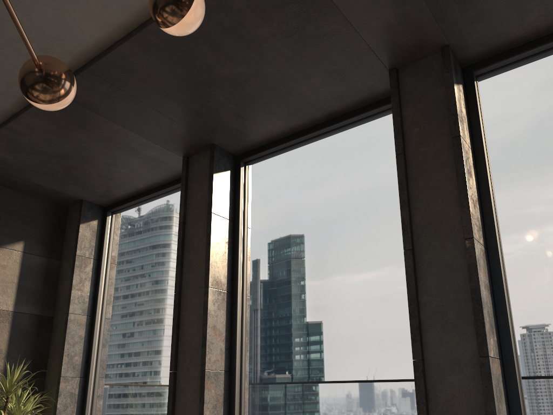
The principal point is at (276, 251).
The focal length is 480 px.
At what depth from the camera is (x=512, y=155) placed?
274 centimetres

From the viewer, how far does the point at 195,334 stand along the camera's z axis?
11.7 ft

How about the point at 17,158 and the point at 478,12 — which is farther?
the point at 17,158

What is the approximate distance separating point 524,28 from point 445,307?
1.64 m

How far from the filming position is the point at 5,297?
453 centimetres

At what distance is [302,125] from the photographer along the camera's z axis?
3.65 metres

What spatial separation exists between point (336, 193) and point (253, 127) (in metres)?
0.86

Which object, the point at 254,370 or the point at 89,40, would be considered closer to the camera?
the point at 89,40

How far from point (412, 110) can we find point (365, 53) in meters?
0.45

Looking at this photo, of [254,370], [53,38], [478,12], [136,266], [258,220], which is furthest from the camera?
[136,266]

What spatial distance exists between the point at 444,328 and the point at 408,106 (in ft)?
4.45

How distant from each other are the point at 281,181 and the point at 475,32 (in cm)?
167

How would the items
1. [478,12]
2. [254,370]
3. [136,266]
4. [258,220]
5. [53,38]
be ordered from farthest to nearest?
[136,266] → [258,220] → [254,370] → [53,38] → [478,12]

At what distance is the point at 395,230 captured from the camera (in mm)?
3074

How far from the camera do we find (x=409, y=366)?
2811 millimetres

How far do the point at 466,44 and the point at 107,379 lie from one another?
404cm

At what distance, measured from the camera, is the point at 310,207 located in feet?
11.6

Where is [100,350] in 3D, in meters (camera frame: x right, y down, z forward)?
(-1.74, 0.98, 4.71)

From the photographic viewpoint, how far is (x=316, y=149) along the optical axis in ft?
11.9

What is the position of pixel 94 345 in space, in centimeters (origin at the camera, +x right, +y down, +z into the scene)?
(-182, 94, 475)

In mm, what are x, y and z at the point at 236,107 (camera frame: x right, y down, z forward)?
(-285, -1031, 3429)

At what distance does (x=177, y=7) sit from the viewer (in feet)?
5.15

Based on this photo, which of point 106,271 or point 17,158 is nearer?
point 17,158
